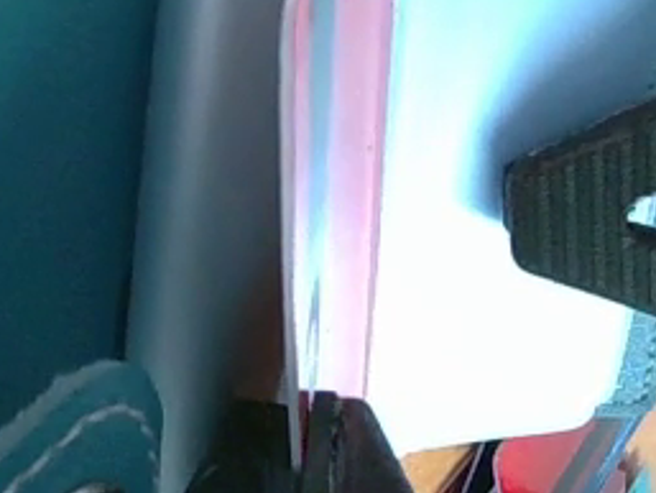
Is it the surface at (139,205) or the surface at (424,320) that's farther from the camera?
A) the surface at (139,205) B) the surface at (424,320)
B
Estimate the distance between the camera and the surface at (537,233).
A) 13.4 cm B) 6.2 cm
A
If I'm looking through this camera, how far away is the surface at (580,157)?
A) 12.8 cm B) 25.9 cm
A
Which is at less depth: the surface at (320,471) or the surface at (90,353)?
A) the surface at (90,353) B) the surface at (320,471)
B
